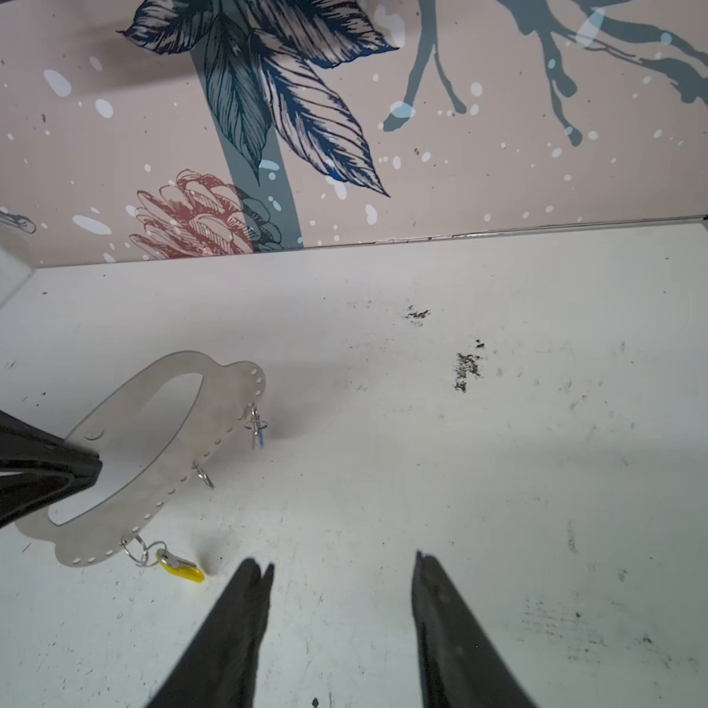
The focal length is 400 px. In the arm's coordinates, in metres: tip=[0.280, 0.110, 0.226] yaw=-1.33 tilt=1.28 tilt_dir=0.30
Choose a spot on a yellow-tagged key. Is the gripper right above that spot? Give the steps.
Yellow-tagged key: at (182, 567)
Spot straight below the gripper: (402, 703)
Offset right in the picture ~ -0.160 m
Offset up in the picture ~ 0.079 m
Picture right, in the arm's axes = (cos(yaw), sin(yaw)) = (cos(-1.33), sin(-1.33)) = (0.238, -0.971)
Picture up, in the arm's axes = (-sin(yaw), cos(yaw)) = (0.971, 0.238)
Move = offset right * picture right + offset up * picture up = -0.160 * (0.238, -0.971) + 0.079 * (0.971, 0.238) = (0.039, 0.174) m
Target = tip + move = (0.280, 0.110) + (0.039, 0.174) = (0.319, 0.284) m
Length of the move = sqrt(0.039**2 + 0.174**2) = 0.178 m
Lined up (within 0.02 m)? 0.178 >= 0.02, so no
